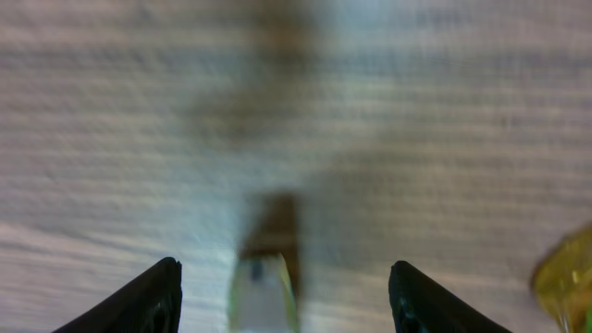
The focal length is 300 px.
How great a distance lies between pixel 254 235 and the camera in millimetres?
146

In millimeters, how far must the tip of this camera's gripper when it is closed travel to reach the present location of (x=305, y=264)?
61

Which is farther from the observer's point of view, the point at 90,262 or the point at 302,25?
the point at 90,262

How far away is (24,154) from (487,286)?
0.235 meters

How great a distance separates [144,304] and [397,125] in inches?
4.26

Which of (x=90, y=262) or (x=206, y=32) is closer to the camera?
(x=206, y=32)

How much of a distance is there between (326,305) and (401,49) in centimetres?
13.4

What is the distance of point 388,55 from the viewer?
4.51 inches

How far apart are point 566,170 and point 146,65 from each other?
18.7cm

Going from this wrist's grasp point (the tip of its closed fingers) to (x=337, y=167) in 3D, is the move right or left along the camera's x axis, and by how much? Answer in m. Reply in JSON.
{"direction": "right", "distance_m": 0.019}

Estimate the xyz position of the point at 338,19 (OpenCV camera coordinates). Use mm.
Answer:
(16, -53, 109)

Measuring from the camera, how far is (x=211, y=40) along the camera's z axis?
11.1 cm

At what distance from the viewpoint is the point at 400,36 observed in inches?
4.41

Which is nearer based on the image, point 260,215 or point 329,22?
point 329,22

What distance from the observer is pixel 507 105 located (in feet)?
0.404

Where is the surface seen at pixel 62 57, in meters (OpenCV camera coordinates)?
(-0.087, -0.041, 0.112)

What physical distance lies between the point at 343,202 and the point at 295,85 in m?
0.058

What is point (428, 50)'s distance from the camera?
11.4 centimetres

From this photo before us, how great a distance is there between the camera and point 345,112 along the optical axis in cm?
12.3

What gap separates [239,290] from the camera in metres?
0.137

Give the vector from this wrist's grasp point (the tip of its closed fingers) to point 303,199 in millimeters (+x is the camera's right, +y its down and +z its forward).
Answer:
(5, -19, 44)

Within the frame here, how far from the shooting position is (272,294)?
0.134 metres

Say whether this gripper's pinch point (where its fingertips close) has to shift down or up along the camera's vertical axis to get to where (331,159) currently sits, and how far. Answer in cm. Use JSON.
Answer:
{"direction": "up", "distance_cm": 3.7}

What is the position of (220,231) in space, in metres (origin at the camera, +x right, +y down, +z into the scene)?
(-0.035, 0.032, 0.145)
